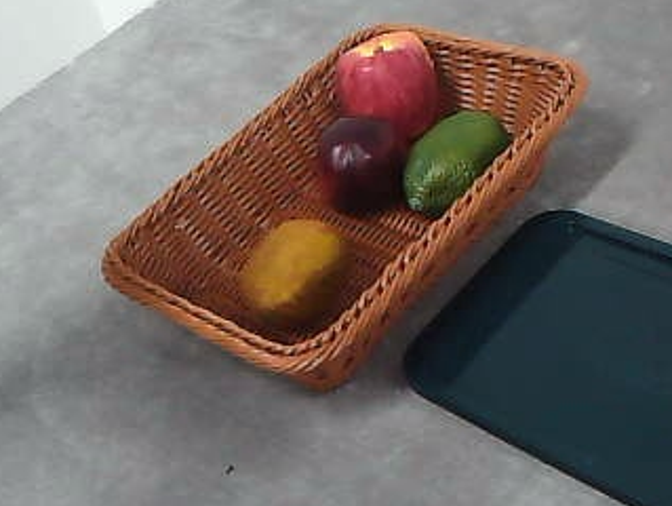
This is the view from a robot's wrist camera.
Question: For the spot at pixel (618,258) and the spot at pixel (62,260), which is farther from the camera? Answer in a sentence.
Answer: The spot at pixel (62,260) is further.

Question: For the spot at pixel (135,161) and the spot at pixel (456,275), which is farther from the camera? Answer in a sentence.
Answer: The spot at pixel (135,161) is further.

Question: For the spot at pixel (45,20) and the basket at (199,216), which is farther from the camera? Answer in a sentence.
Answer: The spot at pixel (45,20) is further.

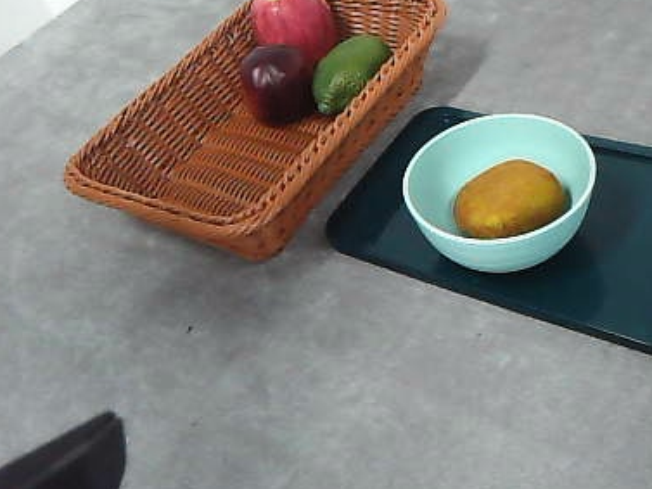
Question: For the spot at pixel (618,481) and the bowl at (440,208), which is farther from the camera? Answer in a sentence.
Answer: The bowl at (440,208) is further.

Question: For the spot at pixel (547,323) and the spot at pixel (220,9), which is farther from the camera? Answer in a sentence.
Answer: The spot at pixel (220,9) is further.

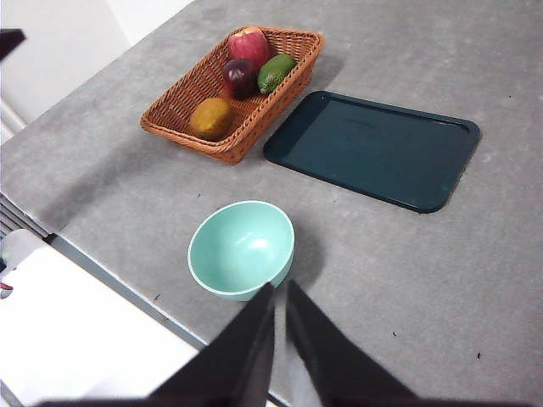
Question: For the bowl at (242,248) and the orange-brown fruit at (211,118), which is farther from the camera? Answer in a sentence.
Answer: The orange-brown fruit is further.

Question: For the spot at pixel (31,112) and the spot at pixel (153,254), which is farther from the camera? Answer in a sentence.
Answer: The spot at pixel (31,112) is further.

